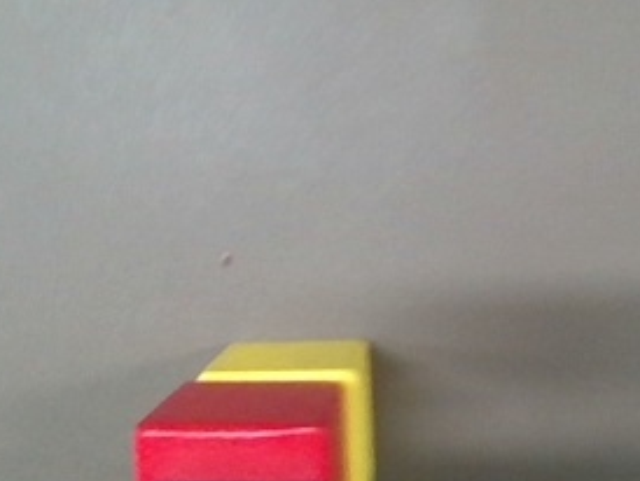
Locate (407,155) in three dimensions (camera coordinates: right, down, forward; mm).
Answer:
(30, -30, 312)

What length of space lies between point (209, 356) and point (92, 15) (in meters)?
0.128

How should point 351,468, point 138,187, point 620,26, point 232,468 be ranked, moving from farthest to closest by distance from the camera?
point 138,187 > point 620,26 > point 351,468 > point 232,468

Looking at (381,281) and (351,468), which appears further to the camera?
(381,281)

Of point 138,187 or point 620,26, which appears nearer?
point 620,26

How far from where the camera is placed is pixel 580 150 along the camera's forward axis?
12.02 inches

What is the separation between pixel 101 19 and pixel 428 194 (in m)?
0.131

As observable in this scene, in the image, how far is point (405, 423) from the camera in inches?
12.60

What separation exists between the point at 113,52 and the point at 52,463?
15.1 cm

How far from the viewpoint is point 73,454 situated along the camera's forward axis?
334 mm

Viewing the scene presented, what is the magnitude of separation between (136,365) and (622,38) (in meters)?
0.205

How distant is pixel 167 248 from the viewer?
1.063ft

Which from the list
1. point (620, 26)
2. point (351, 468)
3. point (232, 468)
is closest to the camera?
point (232, 468)

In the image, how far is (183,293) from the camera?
325 millimetres

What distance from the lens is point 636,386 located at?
310 mm

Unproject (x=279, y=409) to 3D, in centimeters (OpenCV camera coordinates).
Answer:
(-1.1, 4.5, 24.0)

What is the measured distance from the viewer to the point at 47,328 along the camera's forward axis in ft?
1.088

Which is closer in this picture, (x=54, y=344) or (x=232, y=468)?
(x=232, y=468)

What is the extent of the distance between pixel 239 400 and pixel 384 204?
97mm

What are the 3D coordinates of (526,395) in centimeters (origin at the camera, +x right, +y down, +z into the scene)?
(7.2, 5.4, 31.4)

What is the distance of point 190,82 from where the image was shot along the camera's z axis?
31.8 cm

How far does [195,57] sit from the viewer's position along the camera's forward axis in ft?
1.041

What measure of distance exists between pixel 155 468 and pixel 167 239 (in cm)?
11.3
